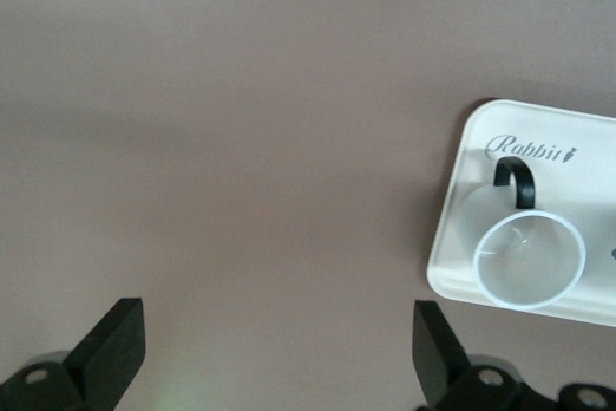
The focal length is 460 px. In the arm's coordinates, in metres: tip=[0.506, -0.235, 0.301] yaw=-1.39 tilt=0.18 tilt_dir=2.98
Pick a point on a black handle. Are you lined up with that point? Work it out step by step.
Black handle: at (509, 164)
Where the gripper would land: (314, 136)
Gap right in the image ≈ 0.176 m
Gap up in the image ≈ -0.016 m
Image right, in the arm's axes = (cos(yaw), sin(yaw)) = (cos(-1.39), sin(-1.39)) = (0.180, -0.984)
Image up, in the arm's axes = (-sin(yaw), cos(yaw)) = (0.984, 0.180)
Move = gap right * image right + gap up * image up = 0.176 * (0.180, -0.984) + (-0.016) * (0.984, 0.180) = (0.016, -0.176) m
New position = tip + move = (0.506, -0.235) + (0.016, -0.176) = (0.522, -0.411) m
Length of the move = sqrt(0.016^2 + (-0.176)^2) = 0.177 m
Lined up (within 0.02 m)? 0.177 >= 0.02, so no
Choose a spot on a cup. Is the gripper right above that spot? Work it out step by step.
Cup: at (530, 253)
Where the gripper would land: (314, 136)
Gap right in the image ≈ 0.220 m
Gap up in the image ≈ -0.121 m
Image right, in the arm's axes = (cos(yaw), sin(yaw)) = (cos(-1.39), sin(-1.39)) = (0.180, -0.984)
Image up, in the arm's axes = (-sin(yaw), cos(yaw)) = (0.984, 0.180)
Move = gap right * image right + gap up * image up = 0.220 * (0.180, -0.984) + (-0.121) * (0.984, 0.180) = (-0.079, -0.238) m
New position = tip + move = (0.506, -0.235) + (-0.079, -0.238) = (0.427, -0.473) m
Length of the move = sqrt((-0.079)^2 + (-0.238)^2) = 0.251 m
Lined up (within 0.02 m)? 0.251 >= 0.02, so no
